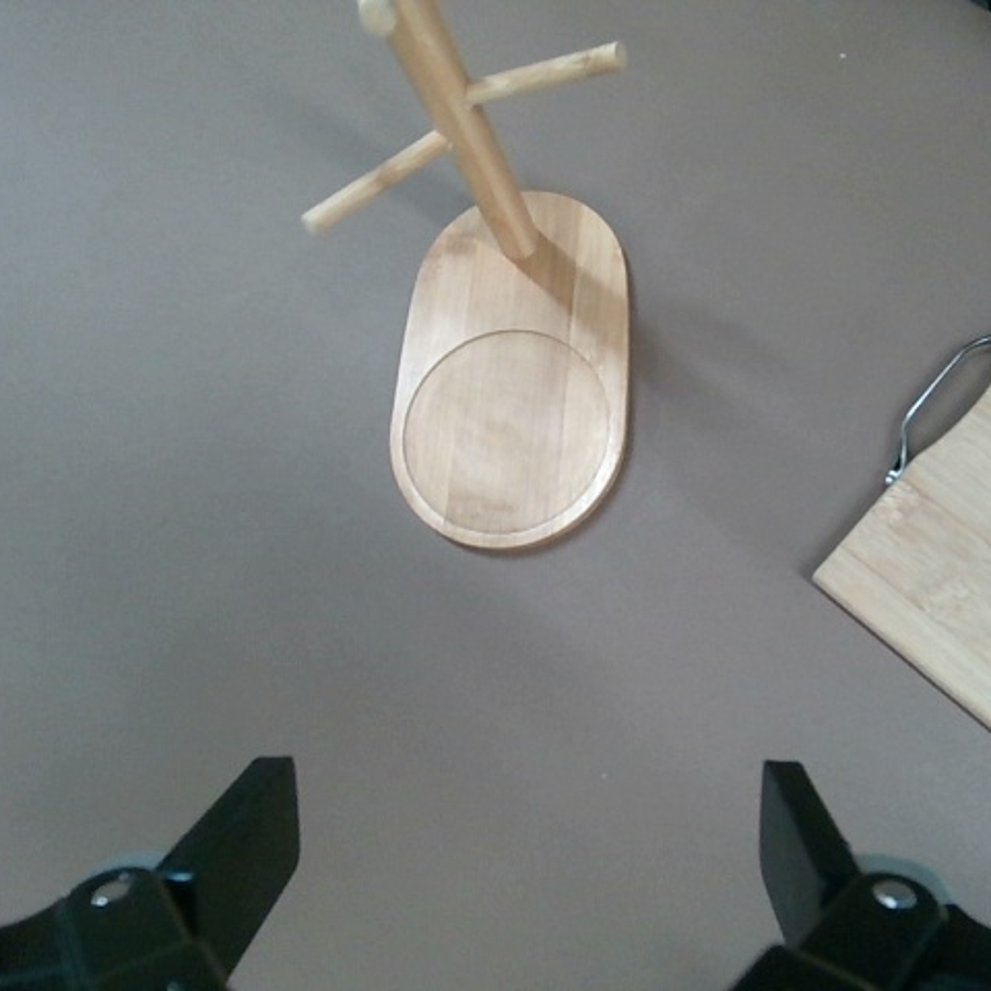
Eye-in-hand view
The lateral correction needed for the wooden mug tree at (510, 401) is to the left.
In the end effector frame, the vertical misalignment between the approach axis and the wooden mug tree at (510, 401) is 9.4 centimetres up.
Along where the gripper points, the separation between its tips and the wooden mug tree at (510, 401) is 29.9 centimetres.
